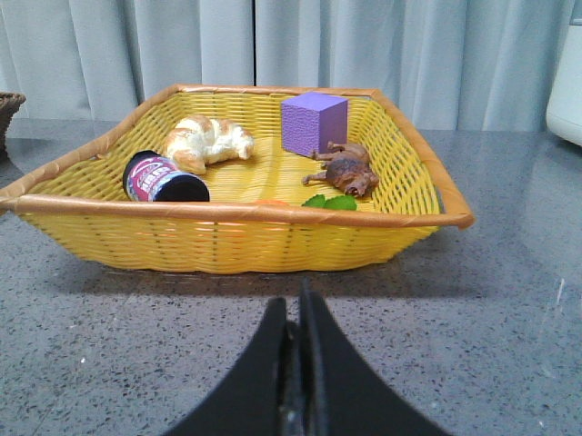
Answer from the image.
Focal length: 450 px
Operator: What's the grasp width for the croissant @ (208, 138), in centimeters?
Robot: 9.6 centimeters
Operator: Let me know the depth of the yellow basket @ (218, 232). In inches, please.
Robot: 10.6 inches
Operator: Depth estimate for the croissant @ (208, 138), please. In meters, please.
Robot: 0.495 meters
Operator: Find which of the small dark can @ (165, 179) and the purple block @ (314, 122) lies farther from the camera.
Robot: the purple block
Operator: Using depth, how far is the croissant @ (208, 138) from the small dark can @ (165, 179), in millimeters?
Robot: 165 millimeters
